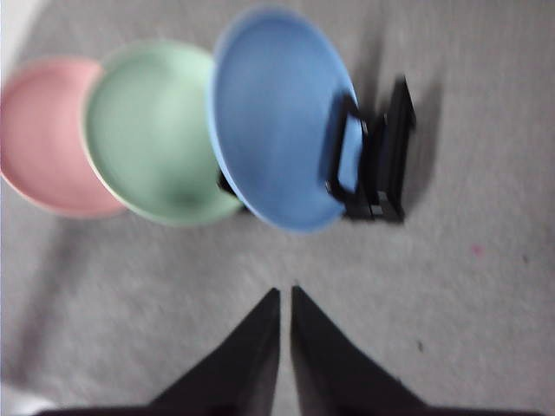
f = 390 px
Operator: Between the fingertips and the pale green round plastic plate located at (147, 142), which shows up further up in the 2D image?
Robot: the pale green round plastic plate located at (147, 142)
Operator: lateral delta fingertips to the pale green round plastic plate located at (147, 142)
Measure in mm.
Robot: left by 145
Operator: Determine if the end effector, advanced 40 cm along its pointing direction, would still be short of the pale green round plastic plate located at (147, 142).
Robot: nope
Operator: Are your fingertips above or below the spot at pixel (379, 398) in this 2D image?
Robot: above
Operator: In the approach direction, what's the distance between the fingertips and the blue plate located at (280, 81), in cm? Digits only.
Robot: 26.5
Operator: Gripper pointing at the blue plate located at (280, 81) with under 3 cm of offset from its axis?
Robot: nope
